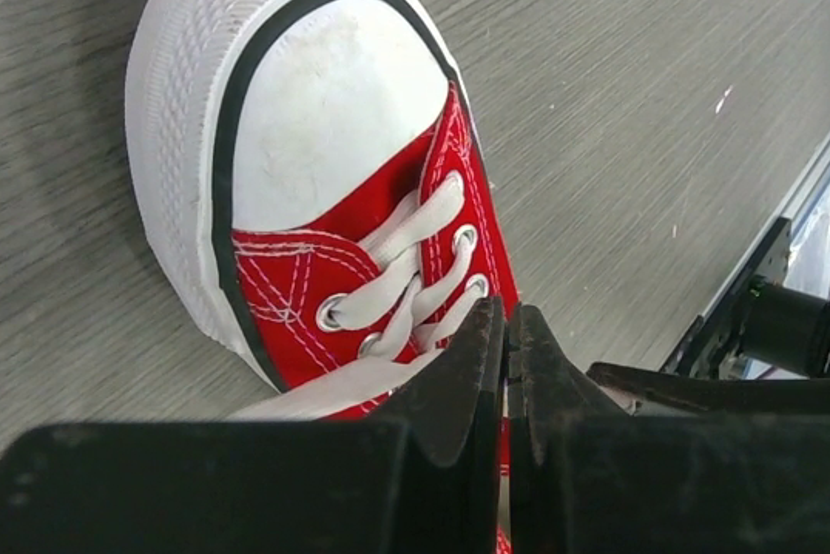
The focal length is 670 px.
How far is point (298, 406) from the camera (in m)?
0.154
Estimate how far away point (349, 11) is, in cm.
13.2
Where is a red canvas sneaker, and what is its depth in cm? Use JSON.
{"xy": [315, 206], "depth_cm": 13.8}
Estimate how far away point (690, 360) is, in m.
0.468
